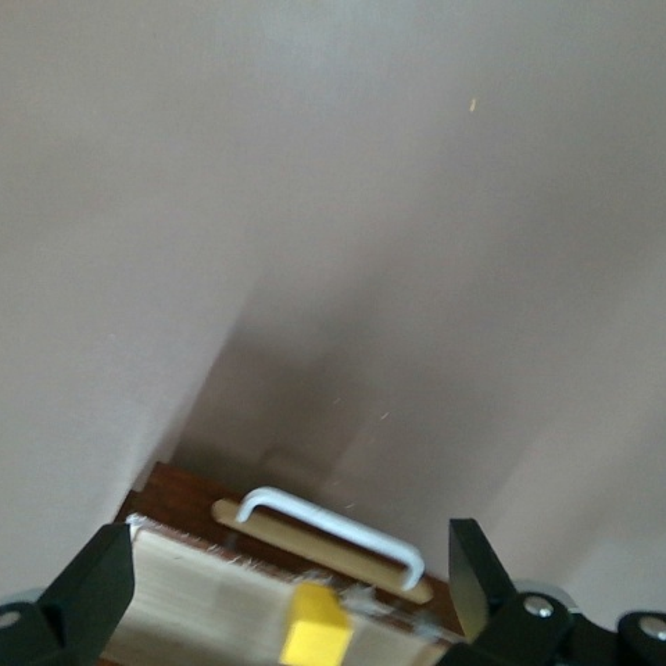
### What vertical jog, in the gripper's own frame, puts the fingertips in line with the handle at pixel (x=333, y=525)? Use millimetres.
132 mm down

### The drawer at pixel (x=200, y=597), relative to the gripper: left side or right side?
Left

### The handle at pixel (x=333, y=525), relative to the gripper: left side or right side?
Right

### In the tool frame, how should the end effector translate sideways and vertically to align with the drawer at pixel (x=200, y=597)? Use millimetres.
105 mm to the left, 222 mm down

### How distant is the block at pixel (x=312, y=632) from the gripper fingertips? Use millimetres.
Around 344 mm

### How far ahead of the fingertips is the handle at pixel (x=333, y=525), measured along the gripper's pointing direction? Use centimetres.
Around 27.3 cm

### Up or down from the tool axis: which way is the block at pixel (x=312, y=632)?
Down

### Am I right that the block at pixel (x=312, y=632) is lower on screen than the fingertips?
Yes

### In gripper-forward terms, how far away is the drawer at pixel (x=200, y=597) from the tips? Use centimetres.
Around 31.2 cm

